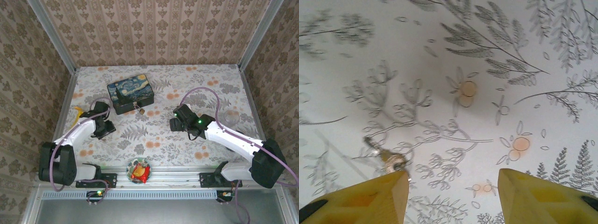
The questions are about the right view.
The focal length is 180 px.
(1) I'm aiming for the small silvery key at (388,158): left or right from here?
Solution: left
(2) How far ahead of the fingertips, in the direction they point, is the small silvery key at (388,158)? Measure in centimeters. No need to be exact. Digits only.
Solution: 3
